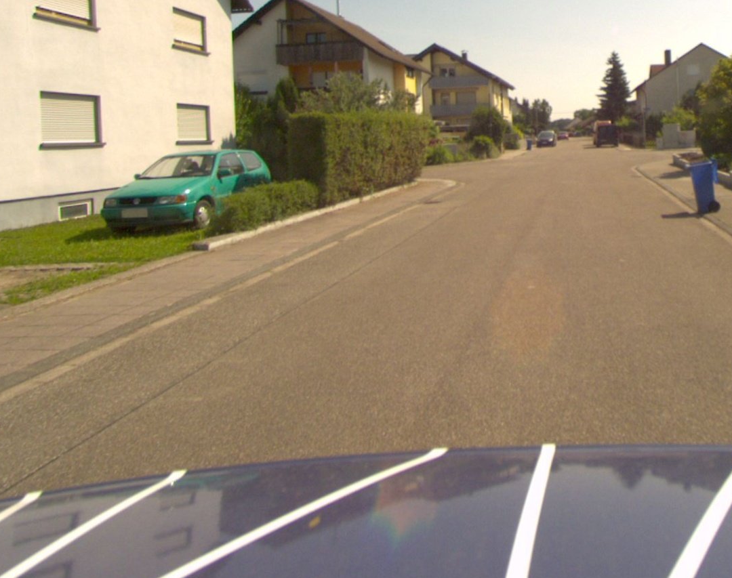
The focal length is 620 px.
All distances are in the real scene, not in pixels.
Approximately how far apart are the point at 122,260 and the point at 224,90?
13.1 meters

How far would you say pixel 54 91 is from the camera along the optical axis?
15663mm

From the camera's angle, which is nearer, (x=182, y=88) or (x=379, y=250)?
(x=379, y=250)

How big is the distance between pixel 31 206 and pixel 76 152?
1.62m

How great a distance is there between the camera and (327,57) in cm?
3823

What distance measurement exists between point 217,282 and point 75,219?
413 inches

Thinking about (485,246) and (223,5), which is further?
(223,5)

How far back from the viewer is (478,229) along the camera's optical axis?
35.4 feet

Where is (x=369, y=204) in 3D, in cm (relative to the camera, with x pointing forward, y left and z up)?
(1597, -16, 208)

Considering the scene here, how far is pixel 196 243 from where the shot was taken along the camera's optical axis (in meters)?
11.1

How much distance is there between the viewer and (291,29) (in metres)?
39.8

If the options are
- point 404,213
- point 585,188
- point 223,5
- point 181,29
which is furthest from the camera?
point 223,5

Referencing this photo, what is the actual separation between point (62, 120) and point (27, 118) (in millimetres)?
1044

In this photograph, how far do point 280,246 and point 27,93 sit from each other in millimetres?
7811

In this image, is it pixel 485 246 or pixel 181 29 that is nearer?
pixel 485 246

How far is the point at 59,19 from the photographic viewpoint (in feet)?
51.6

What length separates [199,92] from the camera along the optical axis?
813 inches

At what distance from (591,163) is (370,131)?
14.9 metres

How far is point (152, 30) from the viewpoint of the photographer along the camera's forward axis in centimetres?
1836

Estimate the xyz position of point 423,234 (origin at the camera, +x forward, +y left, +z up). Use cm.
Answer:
(1092, -102, 90)

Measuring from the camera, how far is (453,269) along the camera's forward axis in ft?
25.9

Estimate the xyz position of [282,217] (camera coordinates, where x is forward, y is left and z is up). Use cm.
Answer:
(1224, 138, 134)

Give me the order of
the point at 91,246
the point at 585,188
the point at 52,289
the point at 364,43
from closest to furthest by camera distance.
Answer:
the point at 52,289 → the point at 91,246 → the point at 585,188 → the point at 364,43
